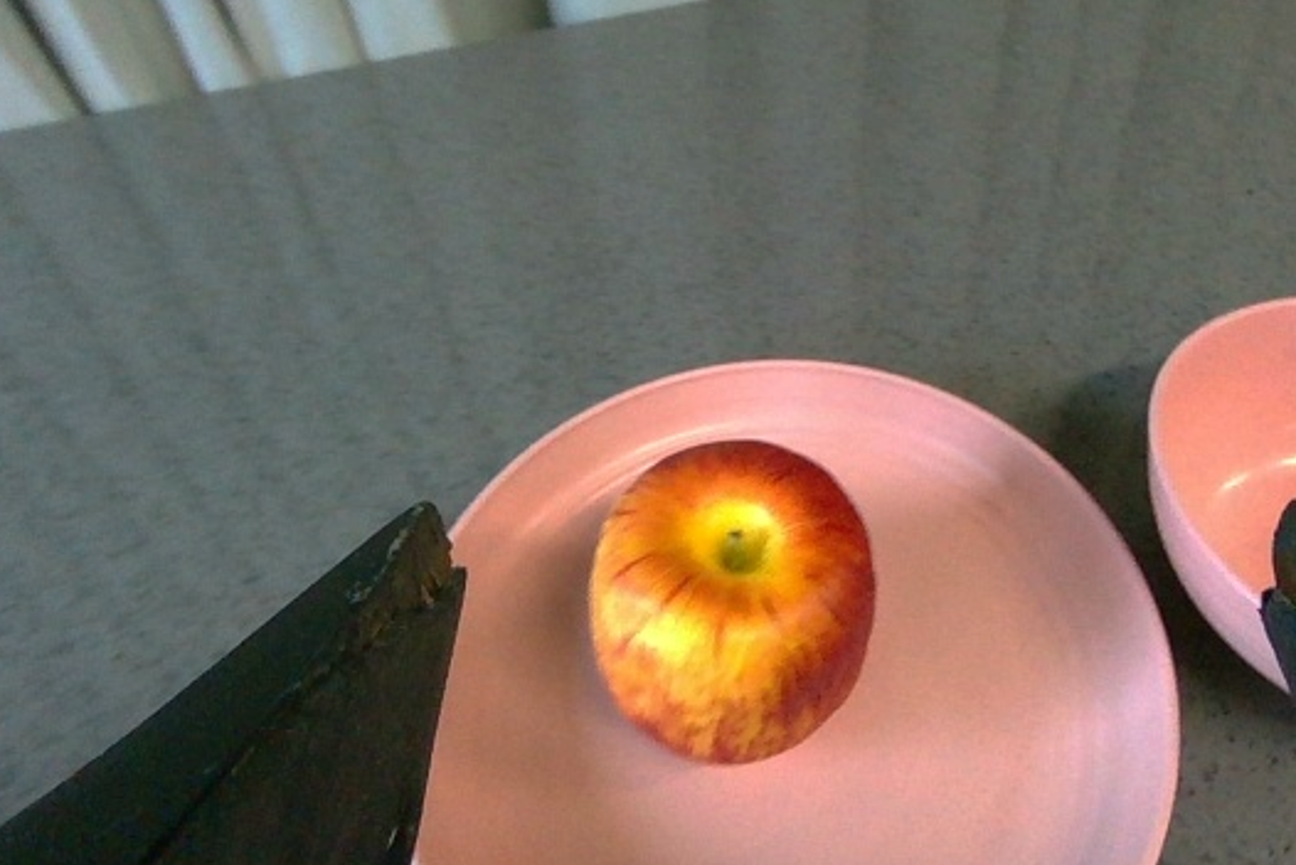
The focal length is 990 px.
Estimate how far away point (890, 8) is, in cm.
58.8
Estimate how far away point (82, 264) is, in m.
0.424
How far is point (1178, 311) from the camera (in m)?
0.377
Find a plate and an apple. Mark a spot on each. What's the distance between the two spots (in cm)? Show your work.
Plate: pixel (1004, 745), depth ≈ 24.9 cm
Apple: pixel (735, 565), depth ≈ 22.1 cm
Gap in the image plane ≈ 8.6 cm
Depth gap = 24.9 - 22.1 = 2.8 cm
Distance = sqrt(gap in the image plane^2 + depth gap^2) = sqrt(8.6^2 + 2.8^2) = 9.0 cm
